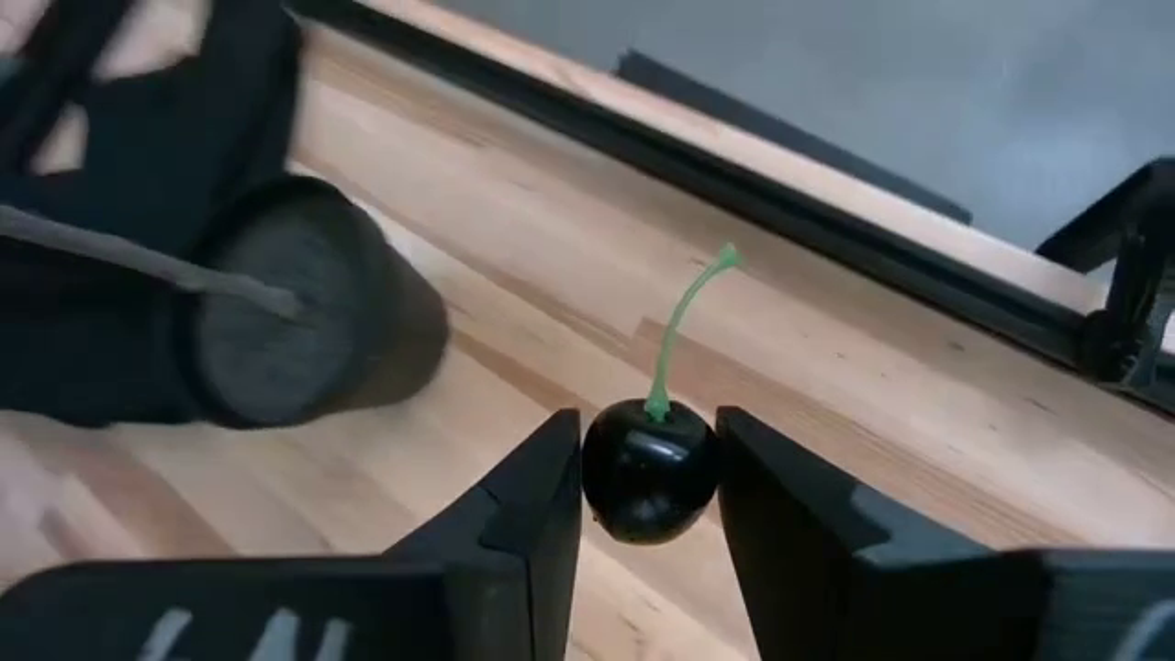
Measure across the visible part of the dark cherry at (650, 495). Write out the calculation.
True span: about 2.1 cm
Opposite edges: (650, 417), (650, 544)
Span in pixels = 544 - 417 = 127 px
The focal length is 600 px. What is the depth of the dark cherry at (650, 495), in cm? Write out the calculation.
Depth = focal length * true span / span in pixels = 600 * 2.1 / 127 = 9.9 cm
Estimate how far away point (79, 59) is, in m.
0.493
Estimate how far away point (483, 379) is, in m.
0.339
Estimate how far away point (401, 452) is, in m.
0.344
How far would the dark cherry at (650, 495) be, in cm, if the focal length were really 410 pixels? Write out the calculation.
Depth = focal length * true span / span in pixels = 410 * 2.1 / 127 = 6.8 cm
